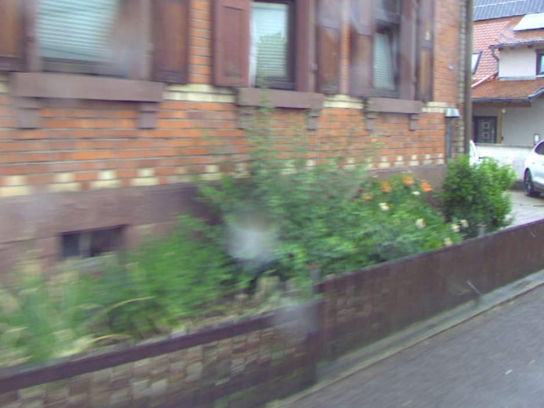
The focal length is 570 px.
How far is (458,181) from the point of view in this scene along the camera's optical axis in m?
8.00

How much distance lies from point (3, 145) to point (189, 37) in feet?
6.27

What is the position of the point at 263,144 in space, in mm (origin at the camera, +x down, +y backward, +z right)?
(-483, -4878, -73)

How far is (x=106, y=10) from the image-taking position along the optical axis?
4492mm

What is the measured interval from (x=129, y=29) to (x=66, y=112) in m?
0.96

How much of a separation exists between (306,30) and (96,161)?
9.78 ft

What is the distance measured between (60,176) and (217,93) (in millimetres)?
1780

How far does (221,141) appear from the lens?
5218 mm

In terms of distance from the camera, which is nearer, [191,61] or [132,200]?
[132,200]

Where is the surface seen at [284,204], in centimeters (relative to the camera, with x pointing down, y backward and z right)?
(0, -487, 9)

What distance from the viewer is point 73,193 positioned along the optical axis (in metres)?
4.17

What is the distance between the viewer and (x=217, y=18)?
16.7 feet

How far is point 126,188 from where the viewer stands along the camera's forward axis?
450cm

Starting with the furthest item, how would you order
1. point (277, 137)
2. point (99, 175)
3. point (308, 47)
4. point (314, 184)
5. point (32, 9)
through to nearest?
point (308, 47)
point (277, 137)
point (314, 184)
point (99, 175)
point (32, 9)

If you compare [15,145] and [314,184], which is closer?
[15,145]

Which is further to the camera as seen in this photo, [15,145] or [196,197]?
[196,197]

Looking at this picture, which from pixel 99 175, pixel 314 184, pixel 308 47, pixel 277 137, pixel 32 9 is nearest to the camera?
pixel 32 9

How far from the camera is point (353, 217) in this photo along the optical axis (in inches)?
200

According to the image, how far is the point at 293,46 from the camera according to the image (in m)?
6.35

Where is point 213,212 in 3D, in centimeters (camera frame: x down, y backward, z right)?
(7, -520, -54)

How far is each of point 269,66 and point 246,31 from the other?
92cm

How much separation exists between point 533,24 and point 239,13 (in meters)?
22.9

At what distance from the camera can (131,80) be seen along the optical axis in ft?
14.5
